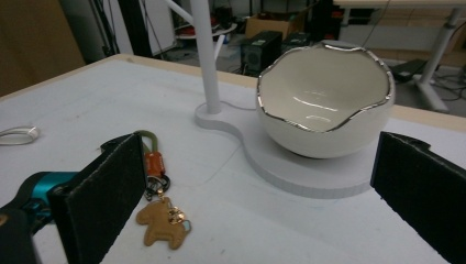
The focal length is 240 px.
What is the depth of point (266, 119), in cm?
23.9
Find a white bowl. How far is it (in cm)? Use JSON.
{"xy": [325, 86], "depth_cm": 28.8}
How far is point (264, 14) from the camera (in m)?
2.671
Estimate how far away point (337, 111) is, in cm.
28.8
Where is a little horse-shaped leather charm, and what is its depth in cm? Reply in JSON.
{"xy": [168, 228], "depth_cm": 21.5}
